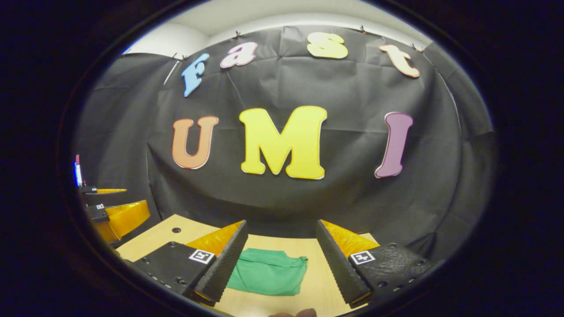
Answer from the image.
Is pixel (272, 75) farther from the camera than pixel (182, 87), or is it the other way around?
Pixel (182, 87).

Compared to pixel (329, 88), how much farther from the lens is pixel (164, 193)? Measure in centimetres. Round it.
Depth difference is 19 cm.

Is it pixel (201, 170) or pixel (310, 68) that's farther from the camera?
It would be pixel (201, 170).

distance camera pixel (350, 168)
Measure in centimetres. Round it.
50 cm or so.

how far is pixel (272, 75) from pixel (182, 87) in real life
Measure in centimetres. Round it.
About 62 cm apart.

